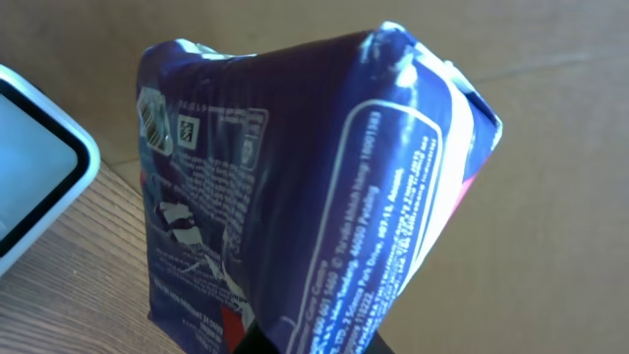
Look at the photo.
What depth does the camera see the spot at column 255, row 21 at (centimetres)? about 20.2 centimetres
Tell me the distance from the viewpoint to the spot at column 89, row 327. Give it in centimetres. about 26.3 centimetres
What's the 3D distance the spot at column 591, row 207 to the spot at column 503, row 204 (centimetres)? about 6.8 centimetres
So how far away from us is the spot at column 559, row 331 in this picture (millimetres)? about 416 millimetres
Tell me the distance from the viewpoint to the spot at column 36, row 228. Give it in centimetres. about 18.1 centimetres
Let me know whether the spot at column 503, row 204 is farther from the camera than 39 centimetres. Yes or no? no
